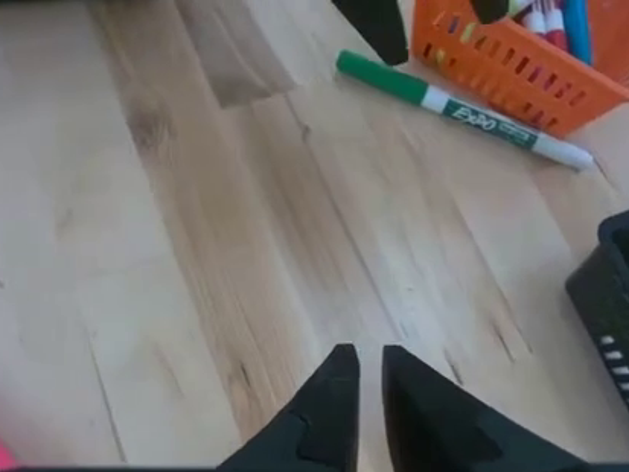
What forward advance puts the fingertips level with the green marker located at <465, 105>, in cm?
Roughly 16.3 centimetres

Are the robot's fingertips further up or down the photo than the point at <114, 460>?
Up

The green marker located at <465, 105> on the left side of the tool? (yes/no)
No

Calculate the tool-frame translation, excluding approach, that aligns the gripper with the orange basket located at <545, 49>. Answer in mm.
Right by 79 millimetres and up by 73 millimetres

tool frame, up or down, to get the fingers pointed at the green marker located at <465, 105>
Up

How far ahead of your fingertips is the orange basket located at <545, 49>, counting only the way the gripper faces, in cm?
Roughly 12.1 centimetres

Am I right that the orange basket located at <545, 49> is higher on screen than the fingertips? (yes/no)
Yes

